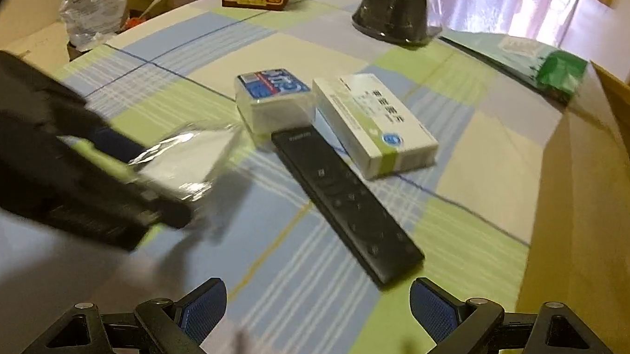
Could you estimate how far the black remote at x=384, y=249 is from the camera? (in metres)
From where the picture was taken, the black remote at x=384, y=249 is about 0.217 m away.
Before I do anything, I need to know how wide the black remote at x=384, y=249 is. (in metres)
Width-wise, the black remote at x=384, y=249 comes in at 0.038 m.
